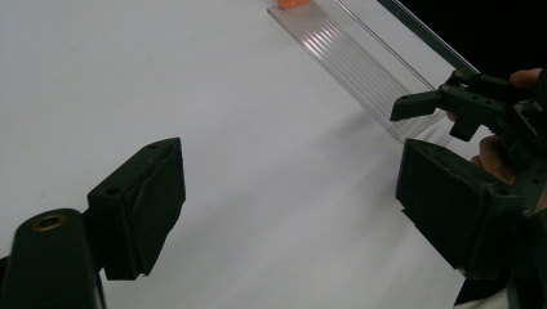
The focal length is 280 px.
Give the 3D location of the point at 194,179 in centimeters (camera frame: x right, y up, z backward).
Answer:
(-6.5, -2.0, -22.8)

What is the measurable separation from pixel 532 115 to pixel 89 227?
27.5cm

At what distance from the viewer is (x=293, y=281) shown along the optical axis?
8.41 inches

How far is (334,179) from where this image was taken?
0.897 ft

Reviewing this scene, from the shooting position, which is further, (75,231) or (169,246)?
(169,246)

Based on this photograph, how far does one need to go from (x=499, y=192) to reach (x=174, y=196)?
9.1cm

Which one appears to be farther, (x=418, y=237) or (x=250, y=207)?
(x=418, y=237)

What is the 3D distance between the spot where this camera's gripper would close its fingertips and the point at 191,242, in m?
0.131

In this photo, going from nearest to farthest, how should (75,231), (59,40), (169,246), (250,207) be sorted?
(75,231) → (169,246) → (250,207) → (59,40)

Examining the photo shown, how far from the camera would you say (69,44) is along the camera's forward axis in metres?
0.253

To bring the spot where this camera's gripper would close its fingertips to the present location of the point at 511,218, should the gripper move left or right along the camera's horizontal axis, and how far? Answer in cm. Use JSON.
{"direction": "right", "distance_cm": 4.7}

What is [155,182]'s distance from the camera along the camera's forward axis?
0.079 meters

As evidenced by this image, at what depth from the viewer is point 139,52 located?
27.4 cm

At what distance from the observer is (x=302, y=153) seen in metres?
0.276

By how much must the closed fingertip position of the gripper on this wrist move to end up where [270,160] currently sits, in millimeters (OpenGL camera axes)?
(-13, -3, -149)

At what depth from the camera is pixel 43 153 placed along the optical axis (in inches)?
7.92

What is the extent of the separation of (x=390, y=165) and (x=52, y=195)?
0.997ft

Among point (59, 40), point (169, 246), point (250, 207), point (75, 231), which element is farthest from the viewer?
point (59, 40)

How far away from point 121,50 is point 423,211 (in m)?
0.290

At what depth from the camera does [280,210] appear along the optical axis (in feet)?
0.786

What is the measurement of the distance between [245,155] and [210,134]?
0.037 metres

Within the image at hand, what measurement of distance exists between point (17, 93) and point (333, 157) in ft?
0.900

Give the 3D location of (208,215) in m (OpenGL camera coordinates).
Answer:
(-0.051, -0.047, -0.217)

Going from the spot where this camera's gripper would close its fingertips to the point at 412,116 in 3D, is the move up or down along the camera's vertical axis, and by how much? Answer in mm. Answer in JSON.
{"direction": "up", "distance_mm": 36}

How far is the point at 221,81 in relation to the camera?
11.37 inches

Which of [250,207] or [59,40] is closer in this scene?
[250,207]

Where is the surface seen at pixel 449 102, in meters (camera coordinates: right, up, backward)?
(0.148, 0.044, -0.234)
